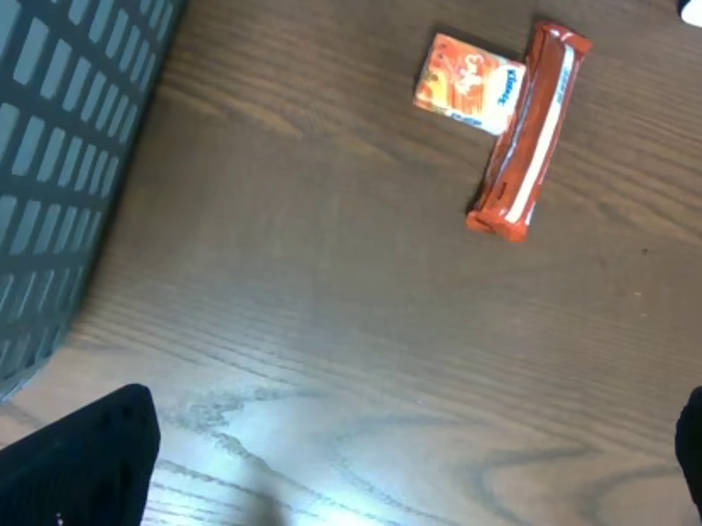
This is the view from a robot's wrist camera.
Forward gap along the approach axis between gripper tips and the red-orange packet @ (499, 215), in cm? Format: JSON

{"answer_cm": 30.8}

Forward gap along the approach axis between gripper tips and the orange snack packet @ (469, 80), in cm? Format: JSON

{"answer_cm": 35.0}

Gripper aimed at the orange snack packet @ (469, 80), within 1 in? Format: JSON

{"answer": false}

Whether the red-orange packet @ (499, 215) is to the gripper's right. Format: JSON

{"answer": true}

